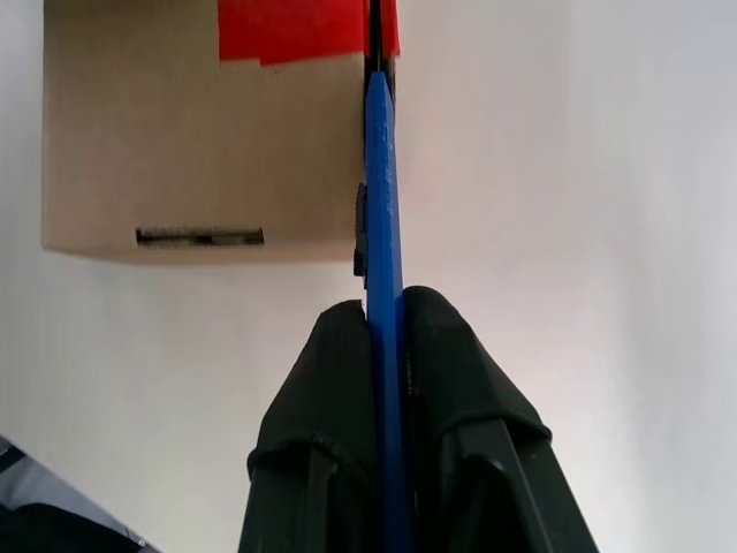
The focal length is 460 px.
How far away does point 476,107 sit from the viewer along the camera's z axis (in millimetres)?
181

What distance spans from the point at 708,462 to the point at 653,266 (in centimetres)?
8.0

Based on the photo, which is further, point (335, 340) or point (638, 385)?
point (638, 385)

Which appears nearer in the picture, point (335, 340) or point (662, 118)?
point (335, 340)

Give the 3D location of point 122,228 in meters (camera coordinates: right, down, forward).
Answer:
(-0.062, -0.011, 0.120)

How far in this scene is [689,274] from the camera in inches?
6.94

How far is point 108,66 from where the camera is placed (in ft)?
0.393

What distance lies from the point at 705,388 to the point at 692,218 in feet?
0.221

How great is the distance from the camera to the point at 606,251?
17.8cm

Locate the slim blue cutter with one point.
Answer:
[382, 207]

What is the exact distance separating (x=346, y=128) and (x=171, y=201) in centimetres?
4.9

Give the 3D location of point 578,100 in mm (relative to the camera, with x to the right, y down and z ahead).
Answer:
(88, -68, 180)

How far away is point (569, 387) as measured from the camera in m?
0.178

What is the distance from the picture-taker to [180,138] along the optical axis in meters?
0.118

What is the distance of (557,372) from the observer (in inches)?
7.03

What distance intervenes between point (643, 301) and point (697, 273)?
0.024 metres

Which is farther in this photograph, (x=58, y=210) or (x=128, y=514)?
(x=128, y=514)

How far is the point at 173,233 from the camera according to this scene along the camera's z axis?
118 millimetres
